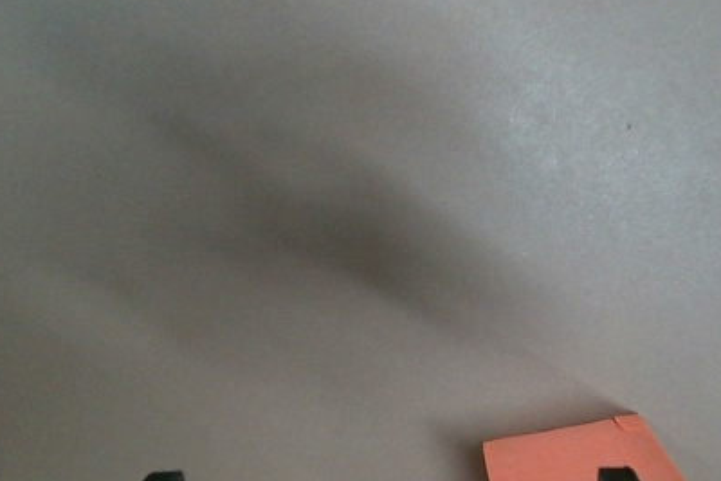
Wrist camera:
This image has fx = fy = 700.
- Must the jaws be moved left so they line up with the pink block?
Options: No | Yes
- No
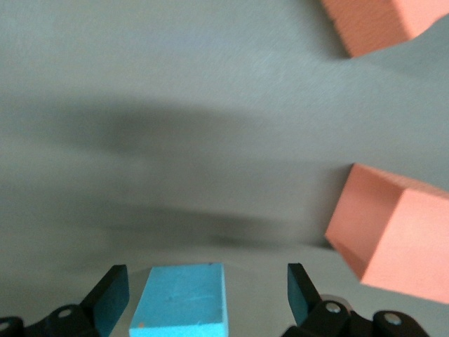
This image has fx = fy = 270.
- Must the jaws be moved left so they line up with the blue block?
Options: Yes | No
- Yes
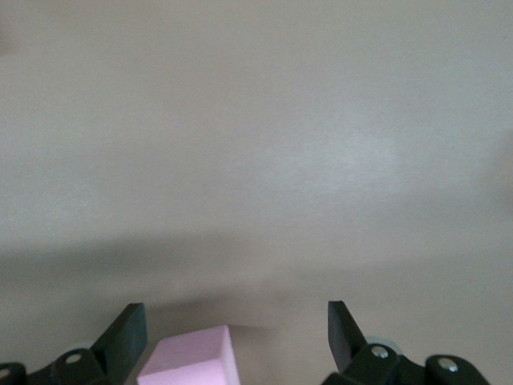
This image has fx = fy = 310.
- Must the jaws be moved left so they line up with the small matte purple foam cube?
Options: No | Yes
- Yes
